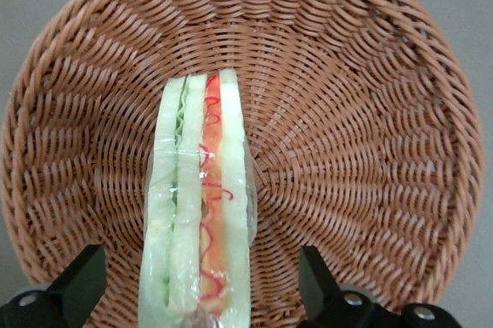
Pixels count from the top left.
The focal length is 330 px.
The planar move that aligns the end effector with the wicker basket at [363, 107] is 4.3 in to the right and 2.6 in up.
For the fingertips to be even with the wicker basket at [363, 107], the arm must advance 3.3 in.
